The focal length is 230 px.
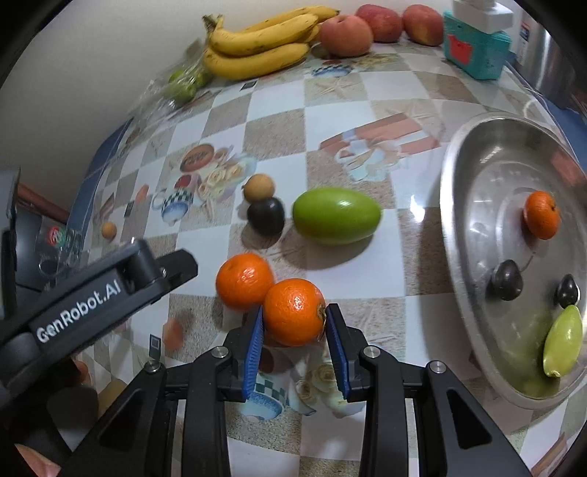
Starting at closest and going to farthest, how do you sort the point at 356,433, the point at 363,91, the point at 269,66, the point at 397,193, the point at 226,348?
the point at 226,348
the point at 356,433
the point at 397,193
the point at 363,91
the point at 269,66

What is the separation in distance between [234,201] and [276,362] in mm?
139

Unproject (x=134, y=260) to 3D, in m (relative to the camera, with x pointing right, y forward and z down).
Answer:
(-0.050, 0.058, 0.003)

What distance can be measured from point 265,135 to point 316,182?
83 millimetres

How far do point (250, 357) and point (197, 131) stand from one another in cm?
28.5

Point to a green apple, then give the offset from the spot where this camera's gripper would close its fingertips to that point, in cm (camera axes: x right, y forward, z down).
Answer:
[336,215], offset (2.5, 0.0, -5.8)

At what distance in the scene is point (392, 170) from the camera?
0.15m

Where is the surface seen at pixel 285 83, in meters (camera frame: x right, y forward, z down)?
(-0.009, 0.222, -0.210)

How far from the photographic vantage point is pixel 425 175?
0.478 ft

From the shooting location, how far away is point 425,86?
0.537ft

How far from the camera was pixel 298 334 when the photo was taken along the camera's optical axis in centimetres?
10.4

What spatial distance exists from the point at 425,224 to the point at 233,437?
22.5cm

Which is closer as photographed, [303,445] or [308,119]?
[303,445]

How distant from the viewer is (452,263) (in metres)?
0.10

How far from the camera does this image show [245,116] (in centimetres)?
22.4

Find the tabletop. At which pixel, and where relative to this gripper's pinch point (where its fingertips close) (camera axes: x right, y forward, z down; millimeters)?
[279,121], offset (-14, 75, -171)

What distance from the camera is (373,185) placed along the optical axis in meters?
0.16

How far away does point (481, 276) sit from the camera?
0.12 meters

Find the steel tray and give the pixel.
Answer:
(477,154)

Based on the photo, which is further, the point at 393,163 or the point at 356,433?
the point at 393,163
